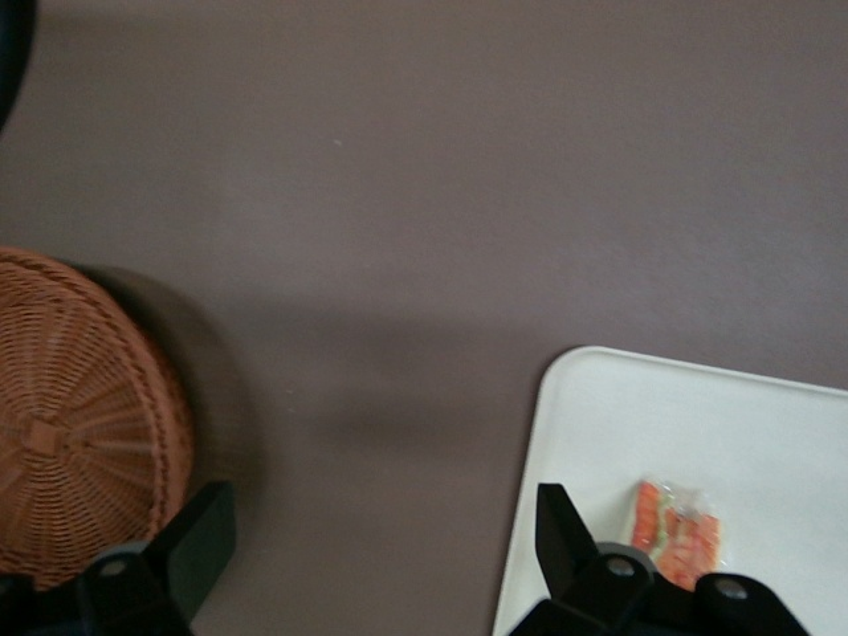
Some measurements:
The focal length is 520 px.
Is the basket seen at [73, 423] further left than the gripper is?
Yes.
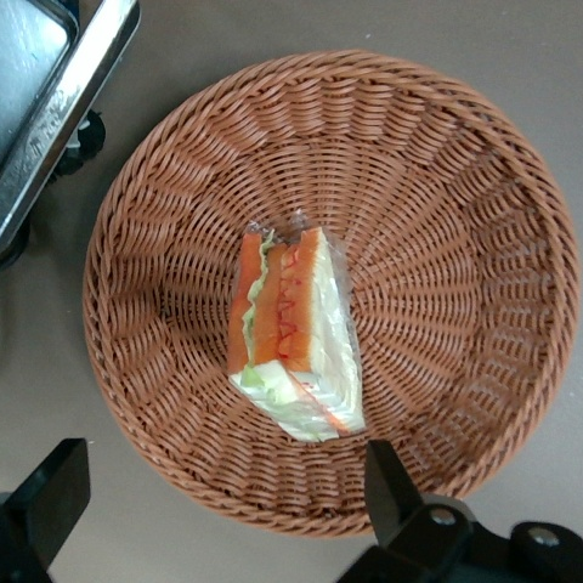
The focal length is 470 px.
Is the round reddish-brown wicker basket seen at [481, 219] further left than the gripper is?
No.
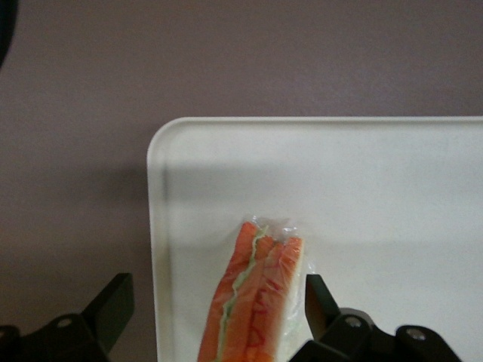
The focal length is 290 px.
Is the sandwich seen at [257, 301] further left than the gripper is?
No.
